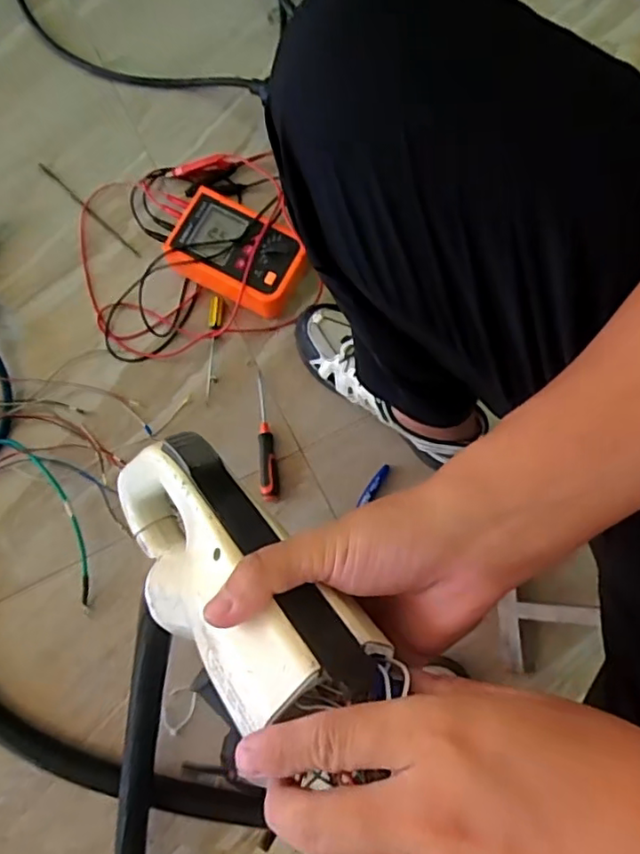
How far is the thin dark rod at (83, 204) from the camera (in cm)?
82.0
